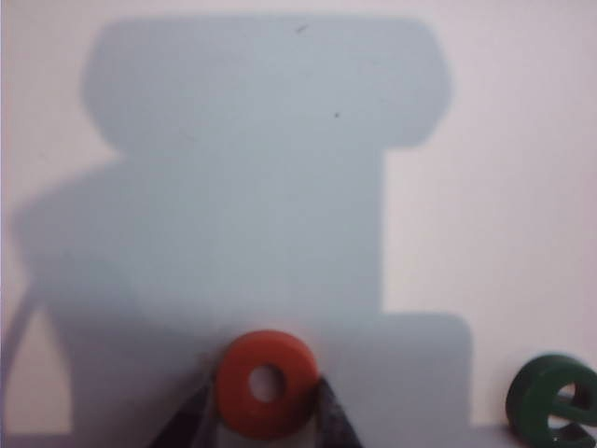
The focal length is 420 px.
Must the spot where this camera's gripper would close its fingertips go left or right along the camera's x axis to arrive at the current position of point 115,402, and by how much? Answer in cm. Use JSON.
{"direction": "left", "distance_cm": 3.5}

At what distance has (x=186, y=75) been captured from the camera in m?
0.094

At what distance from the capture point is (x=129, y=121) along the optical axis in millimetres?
94

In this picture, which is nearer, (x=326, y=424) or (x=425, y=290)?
(x=326, y=424)

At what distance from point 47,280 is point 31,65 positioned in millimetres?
47

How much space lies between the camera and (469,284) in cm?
10.1

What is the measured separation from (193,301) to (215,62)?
54 millimetres

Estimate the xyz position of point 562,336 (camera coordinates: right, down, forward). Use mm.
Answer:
(63, 27, 103)

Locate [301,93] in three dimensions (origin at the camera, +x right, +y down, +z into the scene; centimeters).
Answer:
(0.0, -2.9, 9.5)

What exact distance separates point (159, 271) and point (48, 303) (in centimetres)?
2.6

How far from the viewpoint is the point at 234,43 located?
0.094 meters

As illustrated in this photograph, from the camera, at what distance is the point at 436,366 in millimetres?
102

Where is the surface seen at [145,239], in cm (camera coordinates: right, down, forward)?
(-3.6, 0.4, 9.7)

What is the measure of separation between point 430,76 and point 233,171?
4.9 centimetres

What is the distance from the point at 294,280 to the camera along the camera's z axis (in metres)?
0.099

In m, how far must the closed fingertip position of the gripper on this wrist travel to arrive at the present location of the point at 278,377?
0.004

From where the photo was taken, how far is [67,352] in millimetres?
99

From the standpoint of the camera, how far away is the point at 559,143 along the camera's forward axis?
0.098 metres

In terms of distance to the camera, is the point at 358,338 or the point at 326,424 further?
the point at 358,338

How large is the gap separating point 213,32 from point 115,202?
4.3cm

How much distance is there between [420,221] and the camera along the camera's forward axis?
9.9 cm

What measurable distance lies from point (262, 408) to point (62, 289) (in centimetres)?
5.3

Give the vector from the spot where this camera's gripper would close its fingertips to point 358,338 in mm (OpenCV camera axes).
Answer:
(22, -10, 5)
